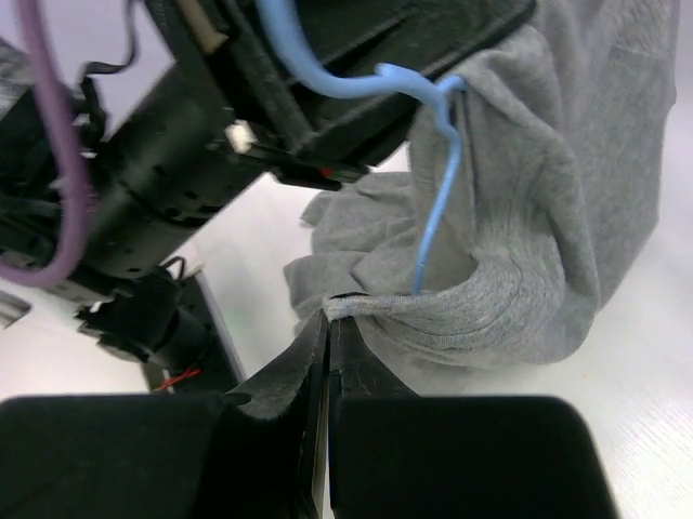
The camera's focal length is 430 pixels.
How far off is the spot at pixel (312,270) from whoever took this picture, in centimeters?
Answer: Looks like 45.9 cm.
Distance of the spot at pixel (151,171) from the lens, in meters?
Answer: The spot at pixel (151,171) sits about 0.170 m away.
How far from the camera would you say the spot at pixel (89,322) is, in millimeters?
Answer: Looks like 356 mm.
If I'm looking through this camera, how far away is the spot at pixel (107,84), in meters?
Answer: Somewhere near 0.536 m.
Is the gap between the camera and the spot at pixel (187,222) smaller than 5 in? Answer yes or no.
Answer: No
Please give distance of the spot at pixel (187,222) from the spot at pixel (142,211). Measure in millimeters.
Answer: Looks like 20 mm.
